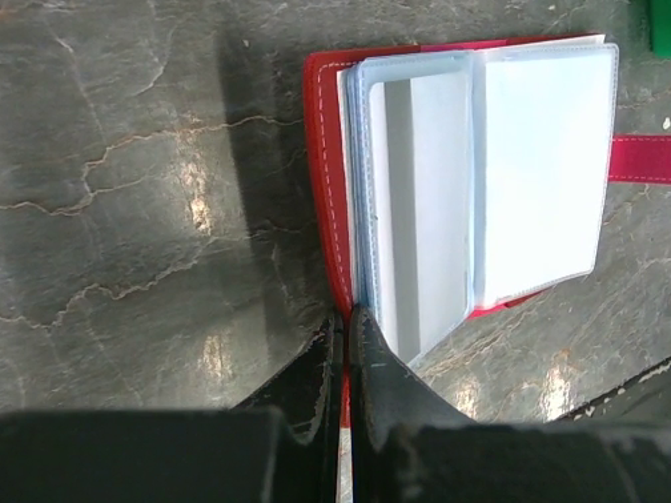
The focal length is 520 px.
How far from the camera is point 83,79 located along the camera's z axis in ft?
0.398

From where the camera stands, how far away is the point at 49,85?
0.387 feet

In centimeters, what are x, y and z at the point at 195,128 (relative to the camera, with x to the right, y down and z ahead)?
(-3.7, -3.2, 13.7)

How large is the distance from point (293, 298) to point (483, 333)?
9.6 centimetres

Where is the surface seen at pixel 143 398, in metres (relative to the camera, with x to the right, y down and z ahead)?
(-0.054, 0.041, 0.147)

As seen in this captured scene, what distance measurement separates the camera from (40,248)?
125 millimetres

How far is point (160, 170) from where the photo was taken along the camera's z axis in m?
0.135

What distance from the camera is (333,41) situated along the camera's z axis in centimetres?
15.2

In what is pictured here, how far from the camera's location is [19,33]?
11.3cm

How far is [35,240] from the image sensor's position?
0.124 metres

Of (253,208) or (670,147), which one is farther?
(670,147)

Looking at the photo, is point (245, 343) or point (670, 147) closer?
point (245, 343)

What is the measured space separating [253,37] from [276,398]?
0.323 ft

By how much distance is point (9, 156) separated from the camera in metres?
0.117

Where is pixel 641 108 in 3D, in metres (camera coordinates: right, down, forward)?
(0.148, -0.069, 0.246)

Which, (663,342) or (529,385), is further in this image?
(663,342)

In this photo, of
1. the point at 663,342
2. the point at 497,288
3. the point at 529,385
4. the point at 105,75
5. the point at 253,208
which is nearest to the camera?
the point at 105,75

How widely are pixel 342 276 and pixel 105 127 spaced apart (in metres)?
0.068

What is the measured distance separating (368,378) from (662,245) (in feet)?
0.882

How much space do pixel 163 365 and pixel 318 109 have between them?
0.083 metres

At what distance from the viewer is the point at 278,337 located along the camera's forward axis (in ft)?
0.544

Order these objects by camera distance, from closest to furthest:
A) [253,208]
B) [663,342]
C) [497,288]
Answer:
[253,208] → [497,288] → [663,342]

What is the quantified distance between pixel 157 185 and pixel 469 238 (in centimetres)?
9.8
